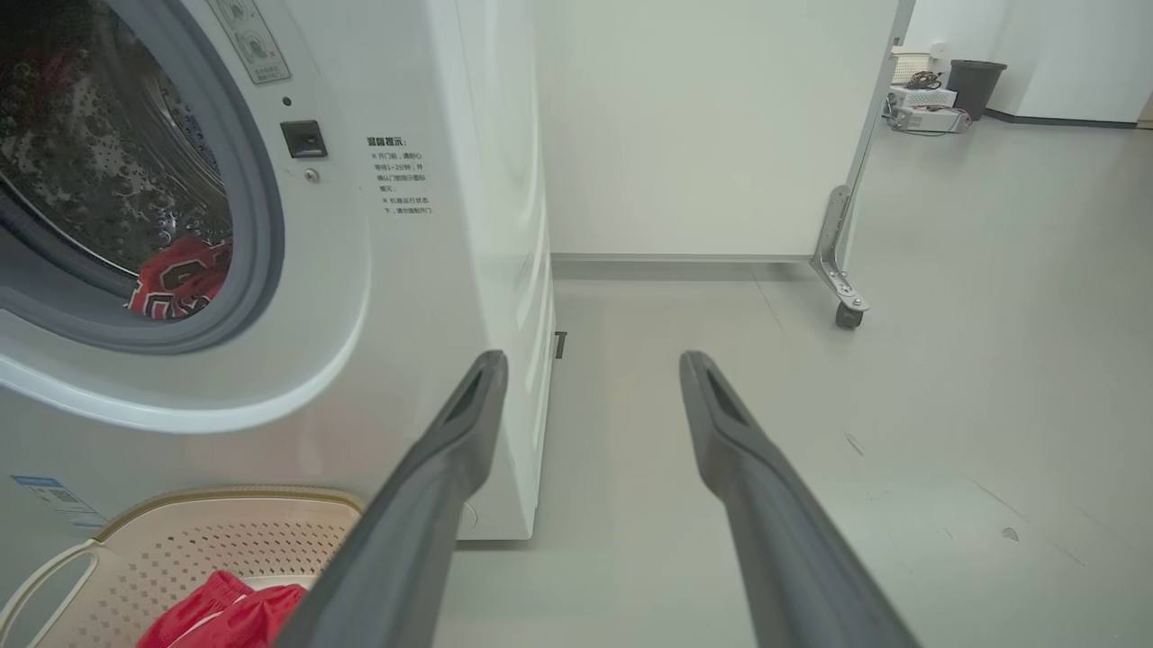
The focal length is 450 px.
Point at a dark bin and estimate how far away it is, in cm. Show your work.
Position in the image: (975, 75)
Edge pixels: (950, 73), (991, 93)
Apparent size = sqrt((991 - 950)^2 + (93 - 73)^2) = 46 px
Physical size ≈ 22.0 cm
Depth = focal length * physical size / apparent size = 450 * 22.0 / 46 = 215.2 cm
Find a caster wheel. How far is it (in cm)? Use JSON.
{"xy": [850, 316], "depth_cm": 81.2}
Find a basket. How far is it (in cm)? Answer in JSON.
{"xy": [262, 532], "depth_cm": 43.1}
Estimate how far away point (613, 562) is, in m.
0.485
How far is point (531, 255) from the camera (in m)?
0.504
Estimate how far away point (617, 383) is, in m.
0.720
